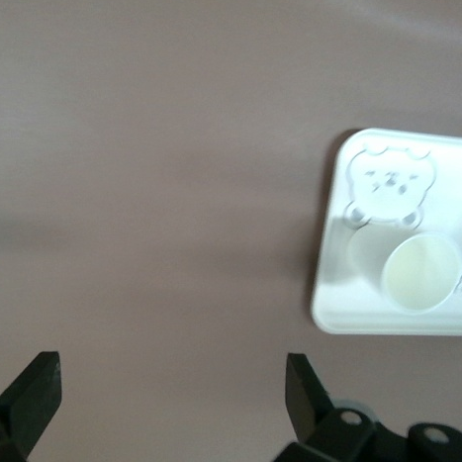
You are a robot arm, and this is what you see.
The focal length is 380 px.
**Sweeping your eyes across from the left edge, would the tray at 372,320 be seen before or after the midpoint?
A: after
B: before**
A

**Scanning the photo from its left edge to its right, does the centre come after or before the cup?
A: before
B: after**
A

